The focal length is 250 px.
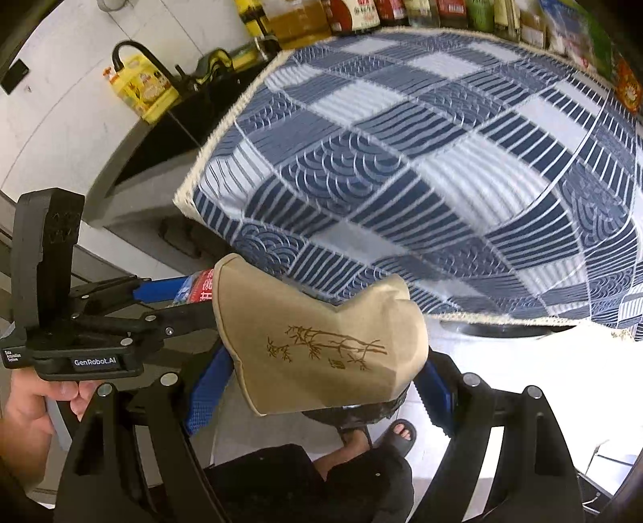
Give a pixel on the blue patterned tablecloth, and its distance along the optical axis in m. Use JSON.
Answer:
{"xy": [422, 160], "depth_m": 0.145}

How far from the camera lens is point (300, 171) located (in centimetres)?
17.8

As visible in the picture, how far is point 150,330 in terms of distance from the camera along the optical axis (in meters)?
0.111

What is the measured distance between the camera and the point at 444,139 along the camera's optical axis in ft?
0.488

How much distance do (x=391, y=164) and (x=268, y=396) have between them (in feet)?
0.510

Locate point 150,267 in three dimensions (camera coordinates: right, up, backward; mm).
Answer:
(-531, -3, -651)

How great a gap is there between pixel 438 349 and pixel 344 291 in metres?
0.723

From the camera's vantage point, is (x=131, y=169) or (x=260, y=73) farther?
(x=131, y=169)

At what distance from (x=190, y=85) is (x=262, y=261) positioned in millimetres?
628

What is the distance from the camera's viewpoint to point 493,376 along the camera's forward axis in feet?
2.343

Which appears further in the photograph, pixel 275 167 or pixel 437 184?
pixel 275 167

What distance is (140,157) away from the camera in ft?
1.577

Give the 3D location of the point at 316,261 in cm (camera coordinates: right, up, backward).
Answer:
(-0.2, 0.6, -28.1)

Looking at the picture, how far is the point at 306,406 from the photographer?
0.090 meters

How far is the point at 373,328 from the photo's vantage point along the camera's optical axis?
79 mm

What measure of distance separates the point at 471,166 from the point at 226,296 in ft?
0.541

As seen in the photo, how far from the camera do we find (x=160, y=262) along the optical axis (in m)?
0.684
